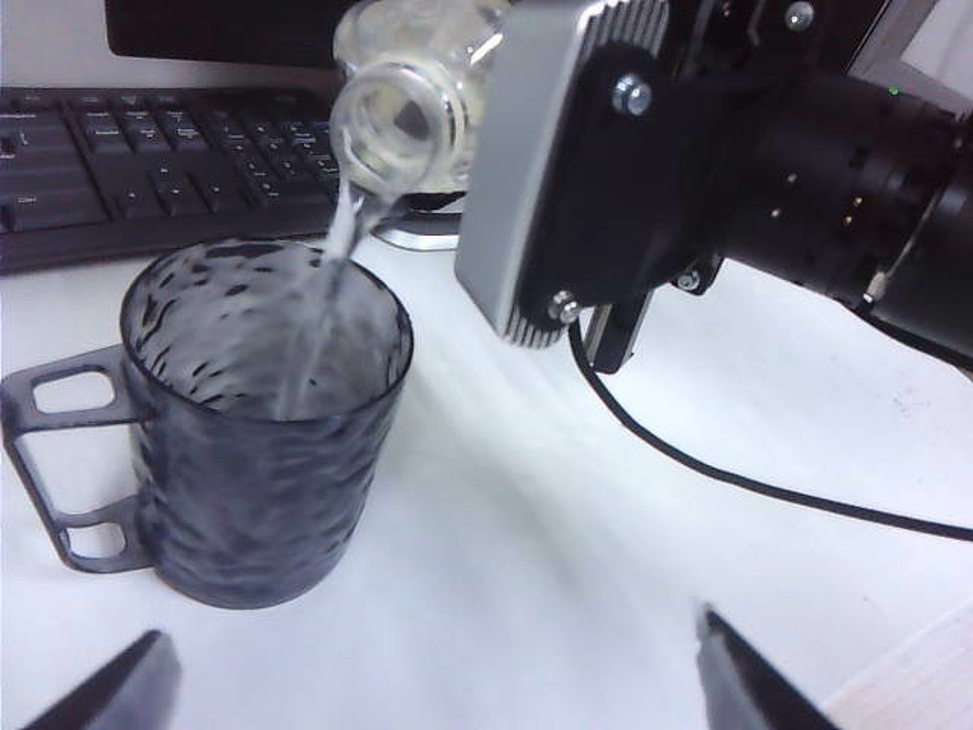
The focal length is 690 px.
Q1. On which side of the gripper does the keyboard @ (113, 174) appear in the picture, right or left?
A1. Left.

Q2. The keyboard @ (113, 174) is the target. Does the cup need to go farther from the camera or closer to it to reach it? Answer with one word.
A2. Farther.

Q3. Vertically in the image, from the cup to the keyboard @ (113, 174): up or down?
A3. Up.

